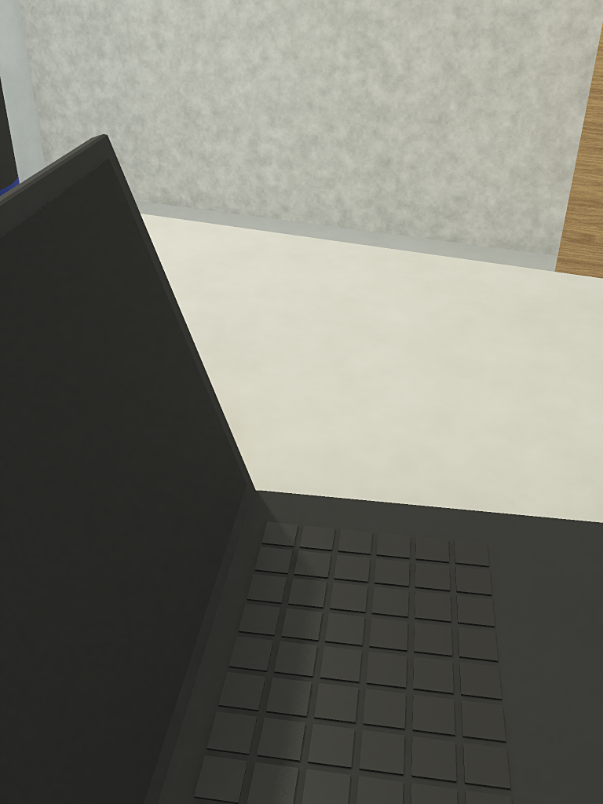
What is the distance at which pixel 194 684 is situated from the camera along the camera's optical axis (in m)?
0.315

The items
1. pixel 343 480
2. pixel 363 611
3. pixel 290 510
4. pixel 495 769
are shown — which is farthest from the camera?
pixel 343 480

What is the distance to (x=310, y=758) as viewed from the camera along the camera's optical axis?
0.287 meters

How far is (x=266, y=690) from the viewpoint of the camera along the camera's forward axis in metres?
0.313

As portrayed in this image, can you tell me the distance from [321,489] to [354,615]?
107mm

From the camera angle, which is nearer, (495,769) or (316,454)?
(495,769)

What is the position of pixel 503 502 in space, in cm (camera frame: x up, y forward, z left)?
(-5.6, 43.6, -11.3)

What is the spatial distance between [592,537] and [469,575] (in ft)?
0.241

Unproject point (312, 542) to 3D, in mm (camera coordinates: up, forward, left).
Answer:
(-70, 387, -5)

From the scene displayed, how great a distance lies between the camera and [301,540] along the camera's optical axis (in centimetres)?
38.8

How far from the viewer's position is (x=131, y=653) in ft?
0.899

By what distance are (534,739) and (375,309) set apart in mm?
411

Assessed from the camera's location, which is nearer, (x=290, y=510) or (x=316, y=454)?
(x=290, y=510)

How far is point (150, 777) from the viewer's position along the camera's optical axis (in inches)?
10.64

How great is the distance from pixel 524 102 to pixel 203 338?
2.941 meters

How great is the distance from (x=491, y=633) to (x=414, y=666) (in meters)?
0.041

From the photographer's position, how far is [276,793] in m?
0.275

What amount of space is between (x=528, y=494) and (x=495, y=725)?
168mm

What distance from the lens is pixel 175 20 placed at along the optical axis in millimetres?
3455

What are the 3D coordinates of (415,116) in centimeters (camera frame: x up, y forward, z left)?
(121.2, 330.0, -48.5)

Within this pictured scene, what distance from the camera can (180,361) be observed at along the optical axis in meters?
0.362

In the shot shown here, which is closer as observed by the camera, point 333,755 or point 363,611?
point 333,755

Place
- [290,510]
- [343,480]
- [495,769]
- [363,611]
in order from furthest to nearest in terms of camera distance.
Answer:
[343,480] > [290,510] > [363,611] > [495,769]
